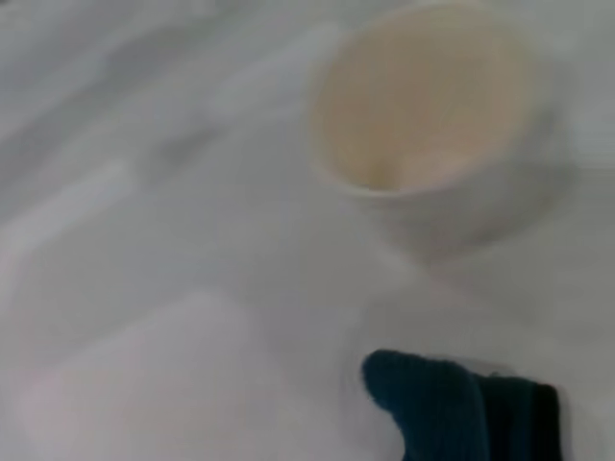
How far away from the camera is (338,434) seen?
0.728ft

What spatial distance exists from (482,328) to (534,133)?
88 millimetres

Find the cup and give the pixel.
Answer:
[432,105]

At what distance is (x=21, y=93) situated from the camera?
1.112 feet

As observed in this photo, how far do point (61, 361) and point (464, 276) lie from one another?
18.0 cm

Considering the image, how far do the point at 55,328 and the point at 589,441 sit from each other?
22.6cm

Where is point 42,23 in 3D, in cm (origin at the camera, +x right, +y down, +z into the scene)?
(-16.5, -12.7, 35.8)

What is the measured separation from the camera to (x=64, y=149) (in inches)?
12.33

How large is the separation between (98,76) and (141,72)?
0.089ft

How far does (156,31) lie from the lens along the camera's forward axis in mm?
332

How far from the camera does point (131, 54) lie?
0.33 meters

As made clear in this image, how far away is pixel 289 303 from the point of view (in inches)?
9.74

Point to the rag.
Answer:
(462, 412)

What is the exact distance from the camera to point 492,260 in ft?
0.77

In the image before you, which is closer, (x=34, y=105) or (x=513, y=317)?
(x=513, y=317)

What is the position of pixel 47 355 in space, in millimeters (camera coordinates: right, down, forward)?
(-120, 56, 266)

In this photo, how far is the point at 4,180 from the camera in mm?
315
